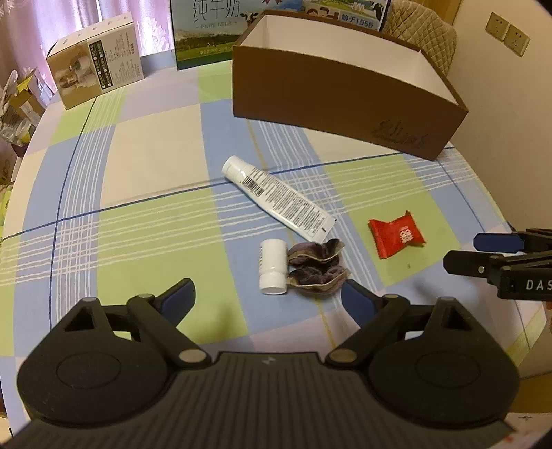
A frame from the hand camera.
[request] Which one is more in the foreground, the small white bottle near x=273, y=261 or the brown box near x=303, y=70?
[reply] The small white bottle, I think.
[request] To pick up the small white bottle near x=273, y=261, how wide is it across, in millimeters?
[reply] I'd put it at 25 mm.
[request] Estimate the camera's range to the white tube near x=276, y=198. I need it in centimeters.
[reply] 28 cm or so.
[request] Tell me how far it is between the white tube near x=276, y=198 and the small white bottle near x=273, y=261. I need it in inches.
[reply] roughly 3 in
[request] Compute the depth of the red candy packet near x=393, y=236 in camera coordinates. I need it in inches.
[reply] Its depth is about 10 in.
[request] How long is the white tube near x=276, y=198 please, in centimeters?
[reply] Best guess, 14 cm.
